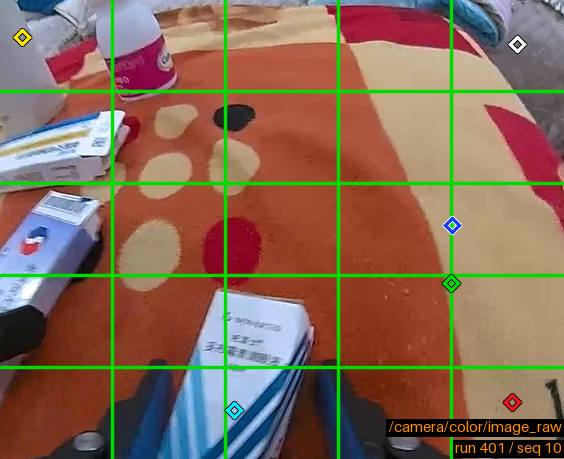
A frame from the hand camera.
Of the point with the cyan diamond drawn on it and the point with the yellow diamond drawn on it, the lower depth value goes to the point with the cyan diamond drawn on it.
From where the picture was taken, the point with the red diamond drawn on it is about 0.105 m away.
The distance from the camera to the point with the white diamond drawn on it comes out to 0.677 m.
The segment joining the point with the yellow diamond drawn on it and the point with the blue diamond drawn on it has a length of 0.330 m.
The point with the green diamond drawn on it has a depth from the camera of 0.135 m.
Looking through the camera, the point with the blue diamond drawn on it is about 0.152 m away.
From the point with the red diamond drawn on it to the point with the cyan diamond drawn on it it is 0.099 m.
